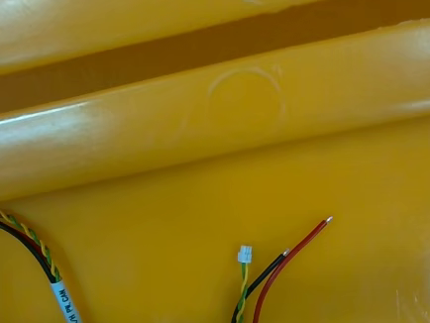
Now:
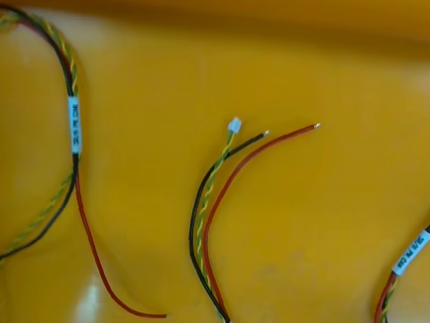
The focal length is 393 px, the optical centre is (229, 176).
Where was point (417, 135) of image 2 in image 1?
out of view
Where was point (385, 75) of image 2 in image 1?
[398, 144]
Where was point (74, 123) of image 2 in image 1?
[67, 308]
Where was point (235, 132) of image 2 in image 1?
[247, 262]
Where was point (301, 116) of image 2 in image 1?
[316, 219]
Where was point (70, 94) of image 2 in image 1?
[52, 280]
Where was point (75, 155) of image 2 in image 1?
out of view
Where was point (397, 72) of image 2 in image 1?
[411, 136]
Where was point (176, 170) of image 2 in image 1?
[196, 319]
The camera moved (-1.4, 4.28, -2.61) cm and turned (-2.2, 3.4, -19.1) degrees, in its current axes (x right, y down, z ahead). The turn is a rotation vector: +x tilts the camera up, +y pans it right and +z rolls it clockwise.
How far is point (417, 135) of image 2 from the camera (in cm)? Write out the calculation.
In image 1: out of view, so can't triangulate
Depth: about 16.3 cm
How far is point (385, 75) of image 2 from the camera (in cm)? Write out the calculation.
In image 1: (398, 144)
Lens distortion: small
Without the rotation = (398, 144) rotated by (2.2, -3.4, 19.1) degrees = (375, 182)
Disparity in y = 182 - 75 = 107 px
Pixels from centre = 182 - 176 = 6 px
Depth = (focal length * move down - pixels from centre * move ahead) / disparity = (393 * 4.28 - 6 * (-2.61)) / 107 = (1682.04 - (-15.66)) / 107 = 1697.7 / 107 = 15.9 cm
